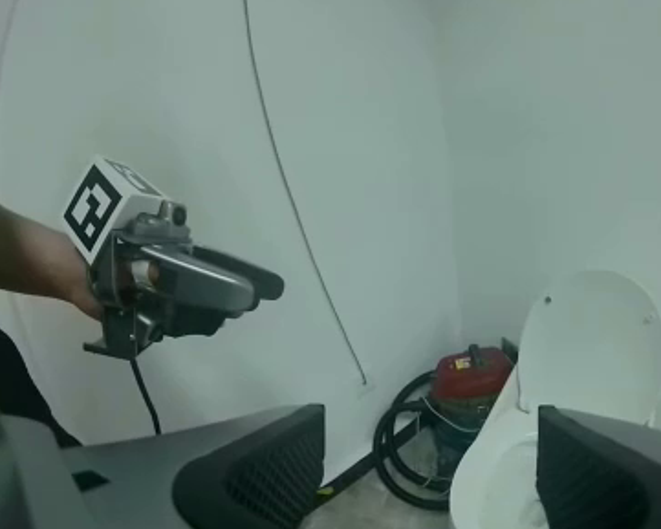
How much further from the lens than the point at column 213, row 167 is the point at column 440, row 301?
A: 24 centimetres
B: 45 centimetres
B: 45 centimetres
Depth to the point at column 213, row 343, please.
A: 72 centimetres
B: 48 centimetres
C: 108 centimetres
A: 72 centimetres
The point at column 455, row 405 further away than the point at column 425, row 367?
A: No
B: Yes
A: No
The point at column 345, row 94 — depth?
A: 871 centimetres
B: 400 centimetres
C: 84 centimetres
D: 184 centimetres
C: 84 centimetres
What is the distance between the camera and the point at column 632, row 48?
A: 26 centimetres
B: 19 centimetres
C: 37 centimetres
C: 37 centimetres
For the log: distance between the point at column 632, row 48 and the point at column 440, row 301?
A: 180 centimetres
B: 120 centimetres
B: 120 centimetres
